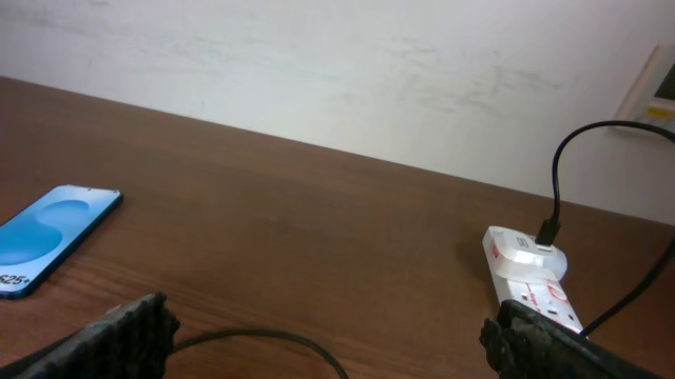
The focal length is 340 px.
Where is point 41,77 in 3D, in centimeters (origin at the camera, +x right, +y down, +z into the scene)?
(-58.4, -22.2, 67.6)

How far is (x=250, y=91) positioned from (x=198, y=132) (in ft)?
0.387

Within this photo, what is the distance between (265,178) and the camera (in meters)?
0.503

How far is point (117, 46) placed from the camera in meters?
0.619

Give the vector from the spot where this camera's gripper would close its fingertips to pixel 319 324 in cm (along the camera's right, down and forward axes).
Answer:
(-1.3, 8.3, 20.0)

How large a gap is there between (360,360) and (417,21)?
1.549ft

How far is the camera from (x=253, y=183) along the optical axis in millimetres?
482

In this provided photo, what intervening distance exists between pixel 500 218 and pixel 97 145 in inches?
24.12

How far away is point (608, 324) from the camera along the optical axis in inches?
13.85

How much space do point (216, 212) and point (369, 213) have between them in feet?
0.644

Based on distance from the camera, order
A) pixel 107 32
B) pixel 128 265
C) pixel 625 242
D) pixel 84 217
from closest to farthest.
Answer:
pixel 128 265 → pixel 84 217 → pixel 625 242 → pixel 107 32

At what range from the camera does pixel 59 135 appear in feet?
1.688

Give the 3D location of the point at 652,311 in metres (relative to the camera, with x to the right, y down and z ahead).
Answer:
(0.356, 0.138, 0.381)

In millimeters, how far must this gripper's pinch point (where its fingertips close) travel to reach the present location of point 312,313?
223

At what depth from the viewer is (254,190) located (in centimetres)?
46.9

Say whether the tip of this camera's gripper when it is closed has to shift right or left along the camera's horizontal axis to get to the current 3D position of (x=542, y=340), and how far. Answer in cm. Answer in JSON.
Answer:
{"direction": "right", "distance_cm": 4.5}

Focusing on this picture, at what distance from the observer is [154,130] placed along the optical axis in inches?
23.14

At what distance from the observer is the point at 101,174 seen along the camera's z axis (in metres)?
0.442

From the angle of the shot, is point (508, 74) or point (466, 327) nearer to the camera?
point (466, 327)

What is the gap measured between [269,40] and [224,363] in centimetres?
49.2

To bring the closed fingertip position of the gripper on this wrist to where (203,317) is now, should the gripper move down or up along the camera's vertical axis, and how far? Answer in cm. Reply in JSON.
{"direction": "down", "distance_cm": 7.2}

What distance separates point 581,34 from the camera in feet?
1.593

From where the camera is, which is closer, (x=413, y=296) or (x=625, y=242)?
(x=413, y=296)

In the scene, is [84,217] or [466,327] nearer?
[466,327]

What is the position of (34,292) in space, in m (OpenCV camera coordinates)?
(-0.245, 0.085, 0.277)

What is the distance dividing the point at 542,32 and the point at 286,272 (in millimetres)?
492

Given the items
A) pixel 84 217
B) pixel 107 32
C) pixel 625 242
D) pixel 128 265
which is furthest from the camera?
pixel 107 32
